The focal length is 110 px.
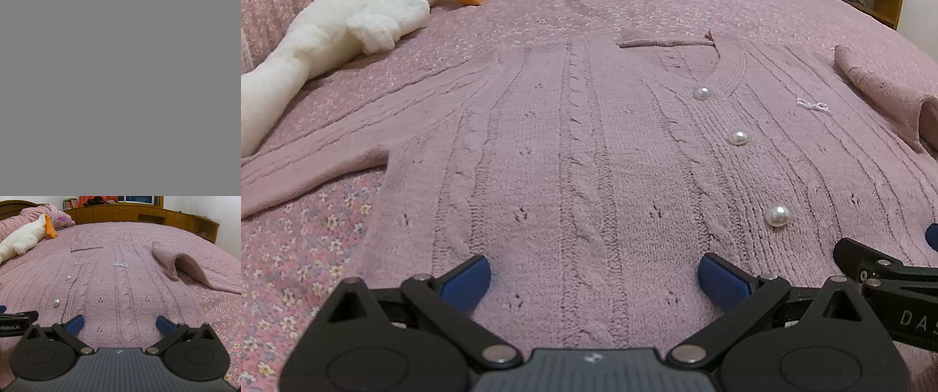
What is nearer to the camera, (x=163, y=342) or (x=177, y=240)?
(x=163, y=342)

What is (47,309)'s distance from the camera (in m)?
0.144

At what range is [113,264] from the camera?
0.815ft

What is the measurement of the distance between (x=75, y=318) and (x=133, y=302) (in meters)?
0.081

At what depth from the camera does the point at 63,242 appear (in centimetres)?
47.5

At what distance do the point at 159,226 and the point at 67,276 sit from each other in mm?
1198

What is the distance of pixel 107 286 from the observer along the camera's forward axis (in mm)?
182

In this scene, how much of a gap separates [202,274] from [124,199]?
286.0cm

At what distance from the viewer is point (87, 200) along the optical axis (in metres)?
1.725

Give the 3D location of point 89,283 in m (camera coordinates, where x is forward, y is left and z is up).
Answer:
(0.192, 0.055, 0.011)

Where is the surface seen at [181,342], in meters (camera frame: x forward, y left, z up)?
(0.056, -0.037, -0.032)

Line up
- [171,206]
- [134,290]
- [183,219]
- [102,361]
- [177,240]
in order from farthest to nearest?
[171,206] > [183,219] > [177,240] > [134,290] > [102,361]

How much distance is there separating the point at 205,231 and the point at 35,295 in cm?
266.6

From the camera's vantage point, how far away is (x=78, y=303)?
0.155 metres

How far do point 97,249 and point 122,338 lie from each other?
0.309 metres

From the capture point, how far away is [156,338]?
0.115 m

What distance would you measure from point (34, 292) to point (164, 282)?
0.796 feet

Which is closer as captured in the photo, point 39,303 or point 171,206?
point 39,303

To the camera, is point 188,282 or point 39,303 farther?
point 188,282

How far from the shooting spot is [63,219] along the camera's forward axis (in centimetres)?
101.4

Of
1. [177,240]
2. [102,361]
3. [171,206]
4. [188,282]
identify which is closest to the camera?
[102,361]

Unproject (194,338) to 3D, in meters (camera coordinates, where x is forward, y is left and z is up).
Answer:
(0.058, -0.048, -0.032)

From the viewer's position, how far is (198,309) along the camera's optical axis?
0.137 meters
